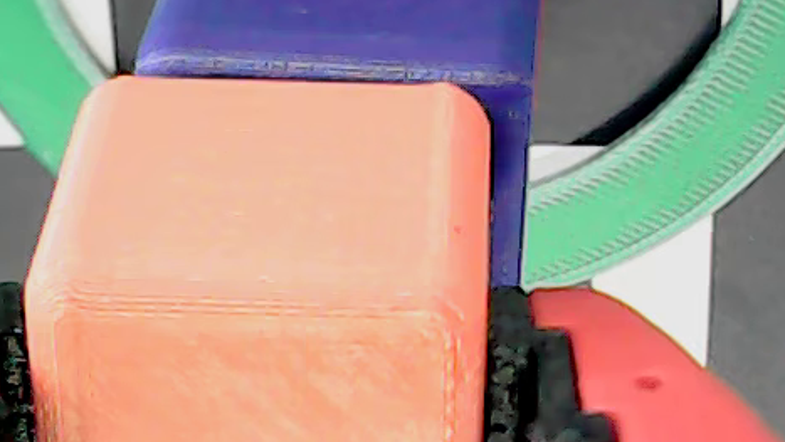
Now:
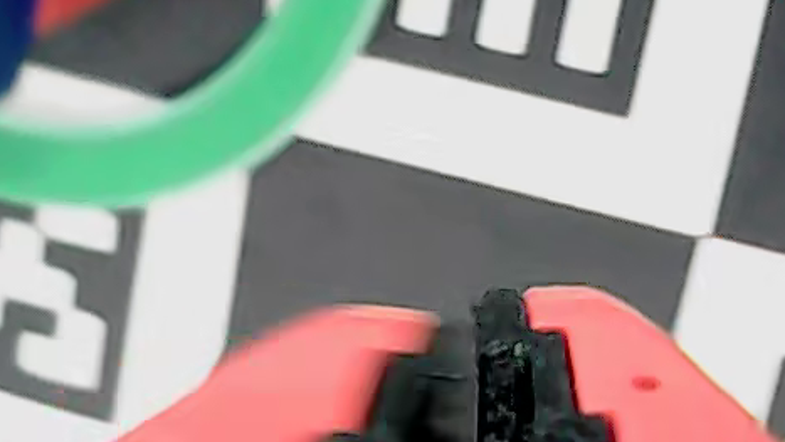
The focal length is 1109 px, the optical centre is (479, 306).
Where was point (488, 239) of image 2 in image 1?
out of view
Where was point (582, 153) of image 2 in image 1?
out of view
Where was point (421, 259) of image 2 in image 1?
[755, 259]
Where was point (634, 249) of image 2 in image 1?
out of view
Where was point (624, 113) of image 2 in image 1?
out of view
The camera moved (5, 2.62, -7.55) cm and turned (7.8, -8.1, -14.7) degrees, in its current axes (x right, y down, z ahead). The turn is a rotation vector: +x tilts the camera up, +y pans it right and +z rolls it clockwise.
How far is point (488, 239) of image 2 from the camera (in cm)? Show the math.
In image 1: out of view, so can't triangulate
Depth by eye ≈ 17.4 cm
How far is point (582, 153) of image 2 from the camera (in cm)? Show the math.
In image 1: out of view, so can't triangulate
Depth by eye ≈ 16.7 cm
